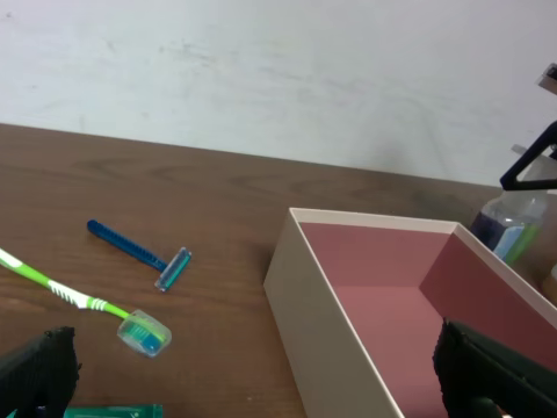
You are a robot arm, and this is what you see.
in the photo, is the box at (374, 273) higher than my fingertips Yes.
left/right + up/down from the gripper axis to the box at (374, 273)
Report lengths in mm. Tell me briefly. Move 136 millimeters right and 169 millimeters down.
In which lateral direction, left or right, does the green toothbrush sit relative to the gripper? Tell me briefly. Hmm, left.
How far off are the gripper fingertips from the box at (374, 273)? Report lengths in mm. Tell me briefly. Close to 343 millimeters.
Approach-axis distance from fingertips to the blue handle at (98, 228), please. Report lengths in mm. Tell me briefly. Close to 263 millimeters.
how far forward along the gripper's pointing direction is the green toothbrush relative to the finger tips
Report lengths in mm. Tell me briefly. 146 millimeters more.
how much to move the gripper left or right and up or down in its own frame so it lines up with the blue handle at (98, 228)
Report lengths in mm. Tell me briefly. Go 153 millimeters left and 112 millimeters down.
